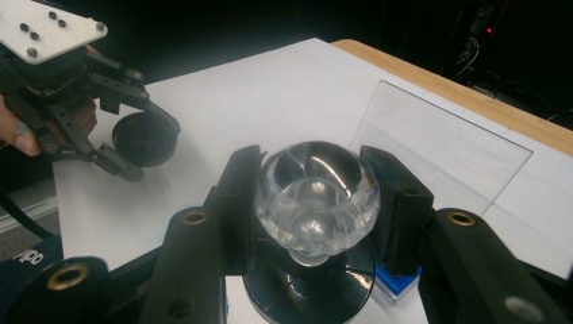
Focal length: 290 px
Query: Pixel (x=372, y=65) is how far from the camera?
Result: 0.52 metres
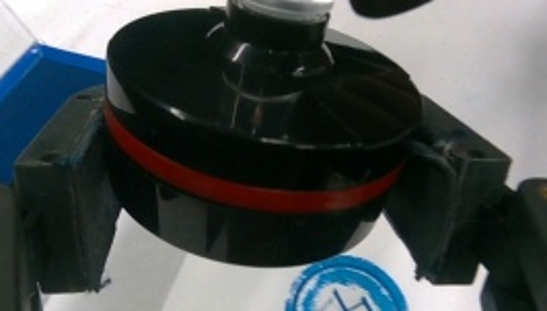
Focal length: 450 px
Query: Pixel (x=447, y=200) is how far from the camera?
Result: 0.08 metres
